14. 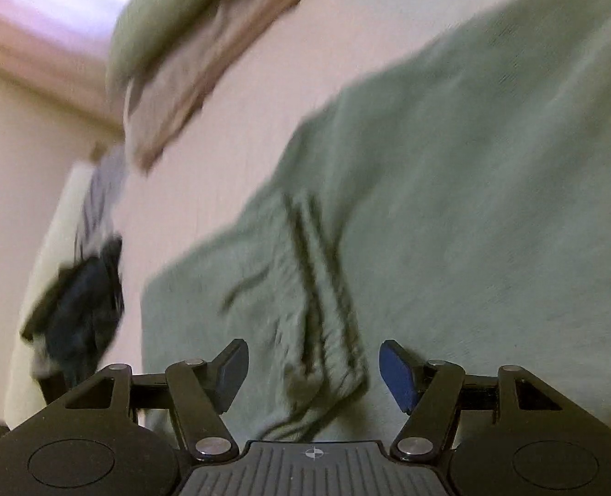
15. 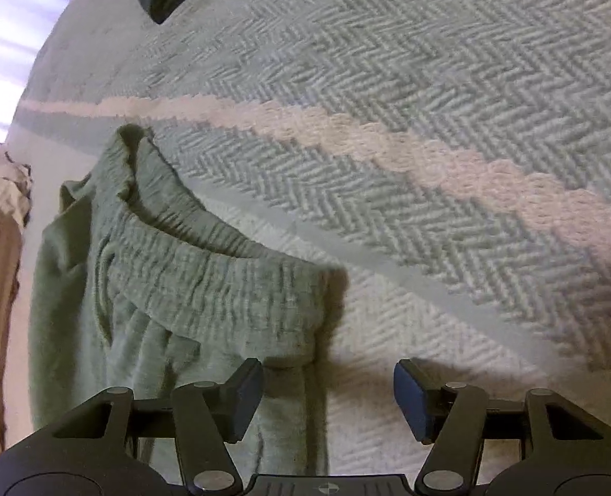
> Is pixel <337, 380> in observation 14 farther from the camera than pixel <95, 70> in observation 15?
no
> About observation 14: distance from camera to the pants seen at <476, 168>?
approx. 6.8 inches
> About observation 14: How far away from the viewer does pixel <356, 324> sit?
approx. 7.8 inches
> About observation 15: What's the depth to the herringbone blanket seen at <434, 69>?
approx. 7.5 inches
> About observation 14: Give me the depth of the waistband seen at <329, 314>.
approx. 8.1 inches
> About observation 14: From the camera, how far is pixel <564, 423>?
approx. 2.0 inches
